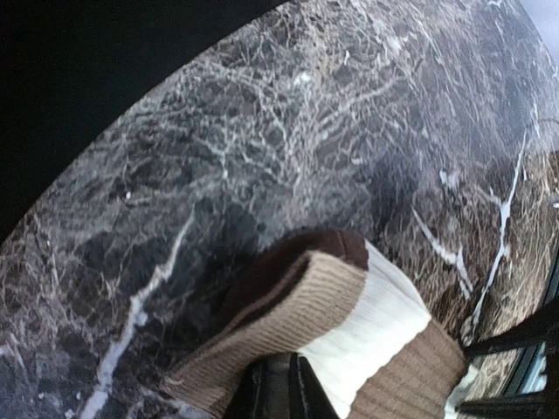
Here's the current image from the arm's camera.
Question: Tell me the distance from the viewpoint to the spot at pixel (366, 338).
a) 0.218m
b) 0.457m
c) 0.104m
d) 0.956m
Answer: c)

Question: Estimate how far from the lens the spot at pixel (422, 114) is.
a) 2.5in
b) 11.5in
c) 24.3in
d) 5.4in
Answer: d)

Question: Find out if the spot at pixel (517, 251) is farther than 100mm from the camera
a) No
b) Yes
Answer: b)

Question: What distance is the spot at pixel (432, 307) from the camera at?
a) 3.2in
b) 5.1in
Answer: b)

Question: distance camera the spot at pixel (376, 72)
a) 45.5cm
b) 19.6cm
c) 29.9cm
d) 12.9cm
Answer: d)

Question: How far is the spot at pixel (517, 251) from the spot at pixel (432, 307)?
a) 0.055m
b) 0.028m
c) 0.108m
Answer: c)

